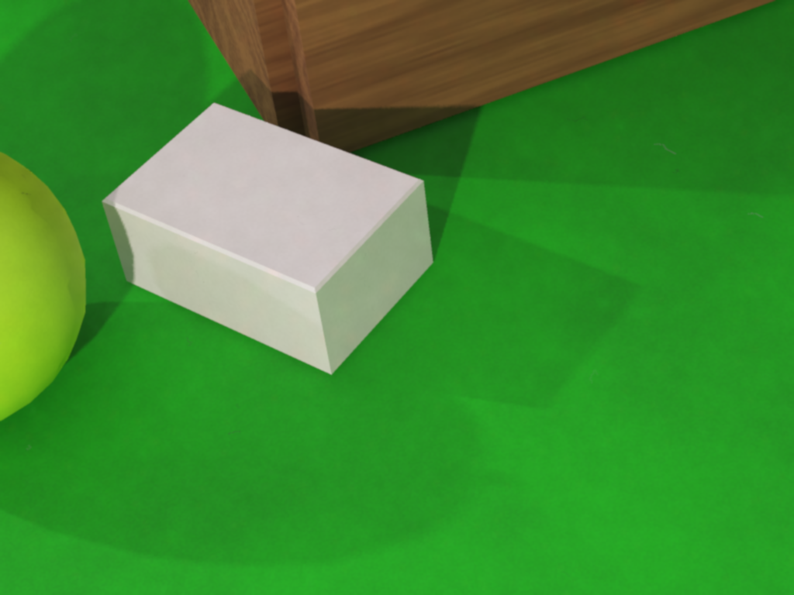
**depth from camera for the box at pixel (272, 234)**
15.3 inches.

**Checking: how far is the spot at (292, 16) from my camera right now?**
16.6 inches.

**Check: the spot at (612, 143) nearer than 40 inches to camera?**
Yes.

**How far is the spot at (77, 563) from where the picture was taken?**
14.2 inches.

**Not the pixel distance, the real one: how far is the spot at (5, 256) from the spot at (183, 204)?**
2.3 inches.

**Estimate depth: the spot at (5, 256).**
14.0 inches.

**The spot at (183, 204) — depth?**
15.8 inches.

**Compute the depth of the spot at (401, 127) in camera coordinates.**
17.9 inches.

